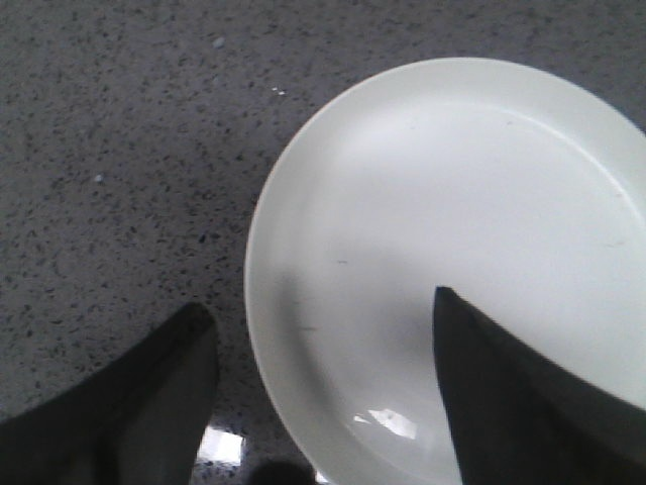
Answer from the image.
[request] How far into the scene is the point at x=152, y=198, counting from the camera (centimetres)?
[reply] 20.4 cm
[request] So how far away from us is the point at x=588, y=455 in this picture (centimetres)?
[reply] 6.3 cm
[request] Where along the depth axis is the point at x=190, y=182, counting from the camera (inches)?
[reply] 8.1 in
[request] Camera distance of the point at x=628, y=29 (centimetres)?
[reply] 24.0 cm
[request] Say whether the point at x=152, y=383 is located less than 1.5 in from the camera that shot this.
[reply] nope
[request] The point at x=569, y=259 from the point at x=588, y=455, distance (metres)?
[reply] 0.162 m
